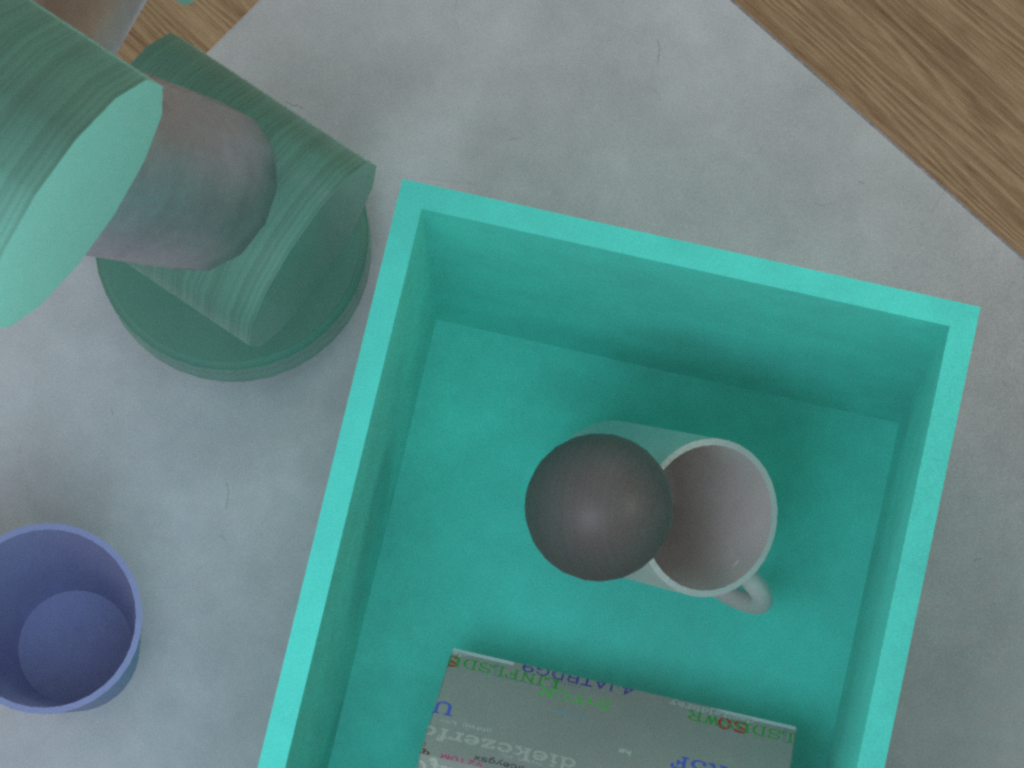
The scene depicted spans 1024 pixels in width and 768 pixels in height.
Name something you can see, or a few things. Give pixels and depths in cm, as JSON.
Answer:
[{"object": "cup", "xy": [65, 620], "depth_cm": 169.6}]

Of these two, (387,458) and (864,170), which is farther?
(864,170)

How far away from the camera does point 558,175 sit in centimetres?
174.6

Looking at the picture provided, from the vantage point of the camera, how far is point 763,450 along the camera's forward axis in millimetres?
1712

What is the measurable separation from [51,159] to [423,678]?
588 mm

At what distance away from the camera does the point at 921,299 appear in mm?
1505

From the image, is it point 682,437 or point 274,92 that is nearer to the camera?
point 682,437

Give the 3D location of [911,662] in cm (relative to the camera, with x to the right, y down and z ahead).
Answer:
(19.7, 13.7, 169.3)

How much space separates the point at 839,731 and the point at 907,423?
0.494 feet

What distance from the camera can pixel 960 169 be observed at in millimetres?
2453

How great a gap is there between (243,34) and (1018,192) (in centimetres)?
85.0

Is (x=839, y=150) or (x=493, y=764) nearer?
(x=493, y=764)

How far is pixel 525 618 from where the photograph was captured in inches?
66.77

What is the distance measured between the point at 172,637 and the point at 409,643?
0.117m

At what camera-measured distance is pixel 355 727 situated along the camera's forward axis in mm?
1685

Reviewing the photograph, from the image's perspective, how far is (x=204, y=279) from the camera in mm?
1584

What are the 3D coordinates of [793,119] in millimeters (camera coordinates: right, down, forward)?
(143, -135, 1751)

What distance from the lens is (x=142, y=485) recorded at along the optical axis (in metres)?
1.714
